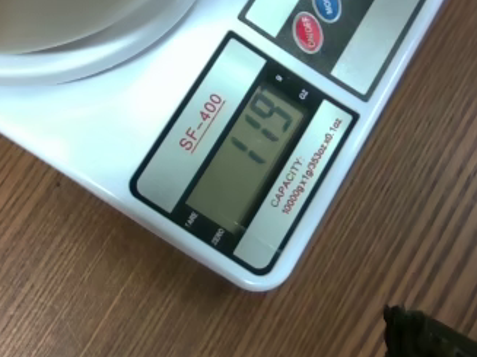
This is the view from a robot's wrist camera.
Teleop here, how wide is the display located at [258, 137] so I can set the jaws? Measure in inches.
0.8 in
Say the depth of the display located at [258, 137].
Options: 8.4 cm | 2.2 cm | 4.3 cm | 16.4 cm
16.4 cm
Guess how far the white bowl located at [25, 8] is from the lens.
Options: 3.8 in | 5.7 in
3.8 in
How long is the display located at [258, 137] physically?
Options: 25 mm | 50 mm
50 mm
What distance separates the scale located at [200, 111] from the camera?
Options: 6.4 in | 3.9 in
6.4 in
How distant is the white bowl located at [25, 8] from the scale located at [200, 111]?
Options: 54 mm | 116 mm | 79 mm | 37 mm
79 mm
